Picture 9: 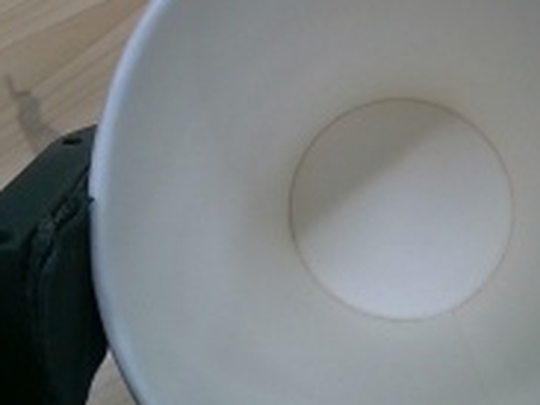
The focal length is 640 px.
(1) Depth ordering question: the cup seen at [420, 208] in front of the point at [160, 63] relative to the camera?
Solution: no
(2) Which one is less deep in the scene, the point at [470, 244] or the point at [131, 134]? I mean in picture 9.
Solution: the point at [131, 134]
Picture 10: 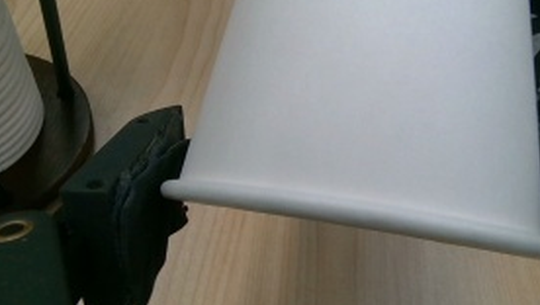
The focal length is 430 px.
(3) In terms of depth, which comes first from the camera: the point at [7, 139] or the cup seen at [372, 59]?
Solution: the cup seen at [372, 59]
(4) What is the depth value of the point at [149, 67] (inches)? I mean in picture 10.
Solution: approx. 10.4 in
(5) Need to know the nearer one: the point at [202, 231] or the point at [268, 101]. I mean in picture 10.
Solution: the point at [268, 101]
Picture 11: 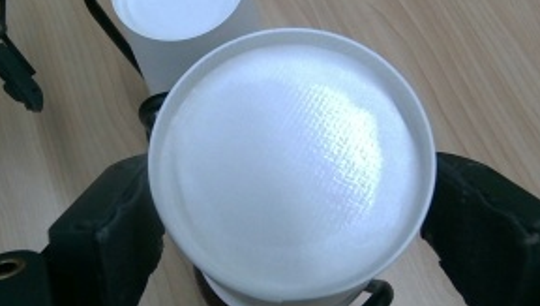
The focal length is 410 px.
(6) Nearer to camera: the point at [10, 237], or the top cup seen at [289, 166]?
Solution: the top cup seen at [289, 166]
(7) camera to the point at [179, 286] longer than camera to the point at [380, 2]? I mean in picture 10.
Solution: yes
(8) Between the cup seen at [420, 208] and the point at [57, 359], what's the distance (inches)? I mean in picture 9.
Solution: approx. 3.2 in
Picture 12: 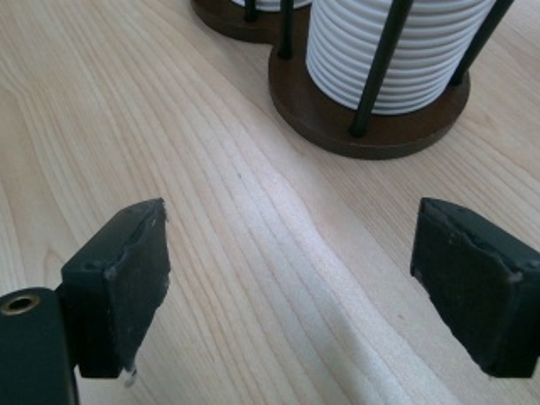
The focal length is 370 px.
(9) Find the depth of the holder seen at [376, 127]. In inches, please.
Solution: approx. 7.1 in
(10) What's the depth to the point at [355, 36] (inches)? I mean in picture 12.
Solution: approx. 6.0 in
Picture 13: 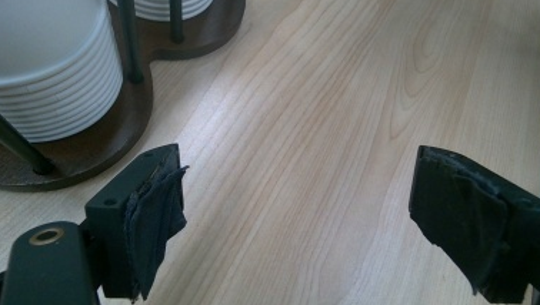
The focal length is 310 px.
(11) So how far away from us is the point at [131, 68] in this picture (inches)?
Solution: approx. 6.3 in
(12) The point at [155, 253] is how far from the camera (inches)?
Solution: approx. 3.2 in
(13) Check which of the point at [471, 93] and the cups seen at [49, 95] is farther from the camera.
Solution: the point at [471, 93]
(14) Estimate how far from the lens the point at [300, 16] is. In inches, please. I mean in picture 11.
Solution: approx. 12.9 in
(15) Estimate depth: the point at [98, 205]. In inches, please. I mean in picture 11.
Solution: approx. 2.8 in
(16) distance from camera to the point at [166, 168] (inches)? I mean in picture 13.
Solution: approx. 3.4 in
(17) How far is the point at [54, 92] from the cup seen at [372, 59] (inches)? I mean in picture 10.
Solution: approx. 8.4 in
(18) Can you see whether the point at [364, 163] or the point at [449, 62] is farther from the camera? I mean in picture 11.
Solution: the point at [449, 62]
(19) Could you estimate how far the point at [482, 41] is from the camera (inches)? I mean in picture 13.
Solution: approx. 11.8 in
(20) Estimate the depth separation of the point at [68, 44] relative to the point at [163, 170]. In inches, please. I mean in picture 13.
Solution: approx. 1.1 in
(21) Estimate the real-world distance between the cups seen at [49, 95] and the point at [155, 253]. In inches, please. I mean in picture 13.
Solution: approx. 3.3 in
